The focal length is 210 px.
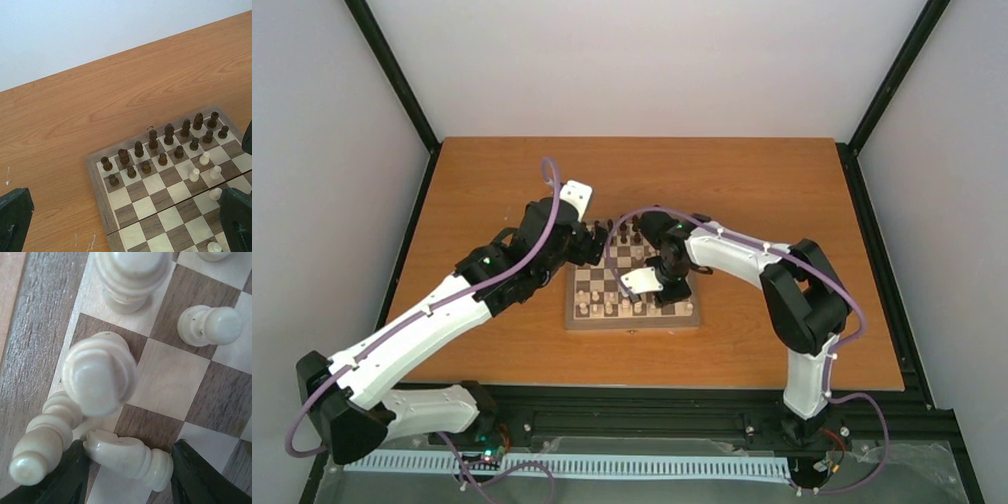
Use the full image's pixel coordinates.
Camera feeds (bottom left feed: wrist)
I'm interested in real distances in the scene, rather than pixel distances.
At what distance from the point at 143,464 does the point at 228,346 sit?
2.43 inches

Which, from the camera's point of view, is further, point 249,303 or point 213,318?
point 249,303

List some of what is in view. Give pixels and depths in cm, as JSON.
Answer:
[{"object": "cream pawn", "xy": [210, 325], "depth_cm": 6.1}, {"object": "cream knight", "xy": [126, 454], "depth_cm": 8.2}]

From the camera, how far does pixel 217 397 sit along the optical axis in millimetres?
94

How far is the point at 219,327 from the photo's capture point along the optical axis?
2.35 inches

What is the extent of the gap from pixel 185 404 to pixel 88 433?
0.151 ft

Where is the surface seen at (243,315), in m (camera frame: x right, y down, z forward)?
(0.050, -0.026, 0.086)

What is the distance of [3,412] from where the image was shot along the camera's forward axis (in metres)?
0.090

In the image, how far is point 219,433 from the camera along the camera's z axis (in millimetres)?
98

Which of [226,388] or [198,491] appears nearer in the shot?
[198,491]

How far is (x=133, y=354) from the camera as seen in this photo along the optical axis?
0.287 feet

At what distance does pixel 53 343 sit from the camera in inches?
3.34

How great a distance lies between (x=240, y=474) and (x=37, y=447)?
0.102 m

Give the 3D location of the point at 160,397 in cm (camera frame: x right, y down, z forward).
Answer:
(1.5, 0.9, 9.2)

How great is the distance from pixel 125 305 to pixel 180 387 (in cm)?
4.3

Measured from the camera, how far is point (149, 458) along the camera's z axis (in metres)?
0.086

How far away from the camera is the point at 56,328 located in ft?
0.274

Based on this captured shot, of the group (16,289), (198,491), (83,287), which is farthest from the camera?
(16,289)
